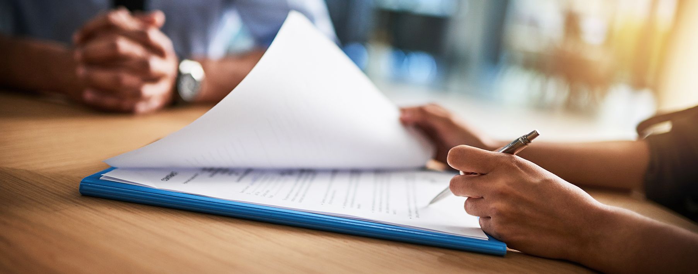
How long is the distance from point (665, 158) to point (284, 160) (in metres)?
0.51

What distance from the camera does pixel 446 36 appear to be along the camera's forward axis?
5.87 m

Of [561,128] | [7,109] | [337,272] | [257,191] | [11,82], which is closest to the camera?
[337,272]

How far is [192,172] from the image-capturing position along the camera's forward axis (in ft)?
1.52

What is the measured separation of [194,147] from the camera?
1.45 ft

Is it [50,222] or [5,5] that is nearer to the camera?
[50,222]

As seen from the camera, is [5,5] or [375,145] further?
[5,5]

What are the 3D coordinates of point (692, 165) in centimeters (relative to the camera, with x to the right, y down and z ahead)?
(45, 4, 56)

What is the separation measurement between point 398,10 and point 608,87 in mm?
2979

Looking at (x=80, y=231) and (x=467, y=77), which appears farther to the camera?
(x=467, y=77)

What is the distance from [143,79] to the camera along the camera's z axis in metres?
0.76

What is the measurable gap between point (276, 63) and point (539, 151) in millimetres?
382

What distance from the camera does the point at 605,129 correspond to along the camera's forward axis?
4.26 meters

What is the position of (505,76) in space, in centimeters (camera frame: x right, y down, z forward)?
(210, -82, 570)

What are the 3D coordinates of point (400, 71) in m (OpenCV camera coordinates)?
(0.82, -1.04, 6.72)

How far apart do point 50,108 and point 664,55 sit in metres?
5.76

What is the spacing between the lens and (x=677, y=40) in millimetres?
4445

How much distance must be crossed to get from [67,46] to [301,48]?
94 centimetres

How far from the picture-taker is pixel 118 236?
1.04 feet

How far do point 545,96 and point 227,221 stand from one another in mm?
5830

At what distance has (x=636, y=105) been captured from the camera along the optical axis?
532 cm

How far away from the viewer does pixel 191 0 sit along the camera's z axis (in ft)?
3.78

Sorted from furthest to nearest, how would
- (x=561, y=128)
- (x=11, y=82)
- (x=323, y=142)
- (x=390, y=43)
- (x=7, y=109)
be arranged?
1. (x=390, y=43)
2. (x=561, y=128)
3. (x=11, y=82)
4. (x=7, y=109)
5. (x=323, y=142)
